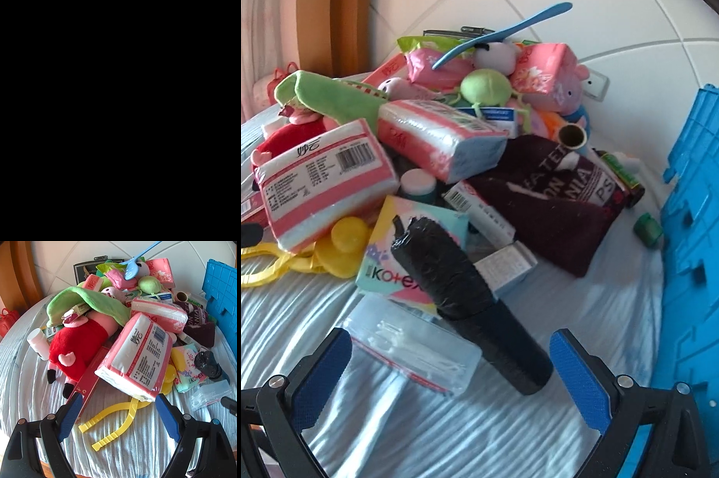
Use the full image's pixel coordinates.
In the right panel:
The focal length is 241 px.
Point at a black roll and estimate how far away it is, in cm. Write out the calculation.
Pixel: (464, 298)
Endpoints: (446, 321), (488, 286)
Apparent size = sqrt((488 - 446)^2 + (321 - 286)^2) = 55 px
Physical size ≈ 3.3 cm
Distance = focal length * physical size / apparent size = 241 * 3.3 / 55 = 14.5 cm
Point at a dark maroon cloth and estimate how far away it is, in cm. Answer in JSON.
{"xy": [557, 204], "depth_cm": 21.9}
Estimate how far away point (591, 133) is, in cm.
51.1
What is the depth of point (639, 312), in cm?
22.5
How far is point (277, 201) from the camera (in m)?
0.135
